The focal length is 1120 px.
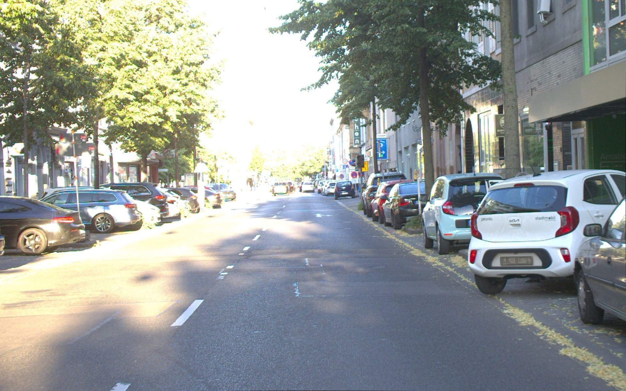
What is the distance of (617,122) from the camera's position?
2572 centimetres

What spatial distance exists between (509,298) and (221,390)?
21.6 feet

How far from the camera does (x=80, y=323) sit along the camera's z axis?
12.4m

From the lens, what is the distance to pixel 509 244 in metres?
13.6

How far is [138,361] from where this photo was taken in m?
9.48

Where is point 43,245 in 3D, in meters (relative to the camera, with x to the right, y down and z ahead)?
(-6.31, 1.28, 26.41)

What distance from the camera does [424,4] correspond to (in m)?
28.2

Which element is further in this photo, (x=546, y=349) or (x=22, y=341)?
(x=22, y=341)

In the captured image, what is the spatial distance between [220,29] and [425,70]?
871 inches

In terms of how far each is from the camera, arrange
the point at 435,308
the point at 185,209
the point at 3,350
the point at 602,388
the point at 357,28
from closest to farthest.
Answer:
the point at 602,388, the point at 3,350, the point at 435,308, the point at 357,28, the point at 185,209

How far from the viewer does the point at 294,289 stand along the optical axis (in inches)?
616

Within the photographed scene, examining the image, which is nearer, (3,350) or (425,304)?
(3,350)

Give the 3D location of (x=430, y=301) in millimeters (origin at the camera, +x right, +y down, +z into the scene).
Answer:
(1515, 1382, 14159)

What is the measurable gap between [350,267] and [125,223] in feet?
63.7

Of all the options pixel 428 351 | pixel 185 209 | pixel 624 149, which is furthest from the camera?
pixel 185 209

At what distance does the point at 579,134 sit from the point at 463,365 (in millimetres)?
20587

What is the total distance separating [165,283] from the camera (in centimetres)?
1719

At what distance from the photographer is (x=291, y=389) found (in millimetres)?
8134

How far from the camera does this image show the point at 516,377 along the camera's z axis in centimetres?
854

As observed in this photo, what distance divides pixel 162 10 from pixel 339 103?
10.5 meters

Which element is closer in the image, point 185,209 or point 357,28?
point 357,28

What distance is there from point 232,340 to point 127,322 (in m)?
2.17

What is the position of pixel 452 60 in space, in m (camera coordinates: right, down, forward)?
(3.96, -3.65, 31.24)
